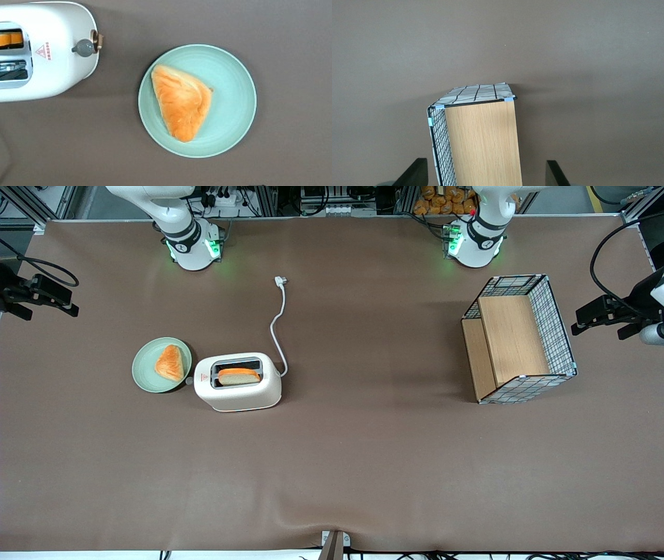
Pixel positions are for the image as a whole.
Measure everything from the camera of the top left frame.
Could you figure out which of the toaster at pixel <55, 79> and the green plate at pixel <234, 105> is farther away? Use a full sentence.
As for the toaster at pixel <55, 79> and the green plate at pixel <234, 105>, the farther away is the green plate.
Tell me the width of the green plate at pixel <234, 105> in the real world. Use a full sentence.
The breadth of the green plate at pixel <234, 105> is about 20.3 cm.
